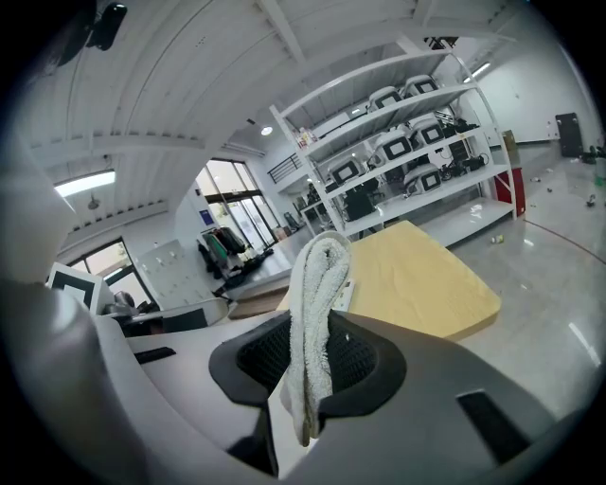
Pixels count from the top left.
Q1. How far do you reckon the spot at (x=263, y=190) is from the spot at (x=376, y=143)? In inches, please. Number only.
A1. 252.6

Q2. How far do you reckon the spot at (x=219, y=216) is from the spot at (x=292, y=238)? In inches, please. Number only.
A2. 105.6

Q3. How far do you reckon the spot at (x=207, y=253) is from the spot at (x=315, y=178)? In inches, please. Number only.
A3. 120.6

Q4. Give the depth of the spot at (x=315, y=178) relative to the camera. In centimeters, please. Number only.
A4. 112.5

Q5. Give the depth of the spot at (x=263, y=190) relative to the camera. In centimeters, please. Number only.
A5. 652.8

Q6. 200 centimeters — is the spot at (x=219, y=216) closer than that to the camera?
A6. No

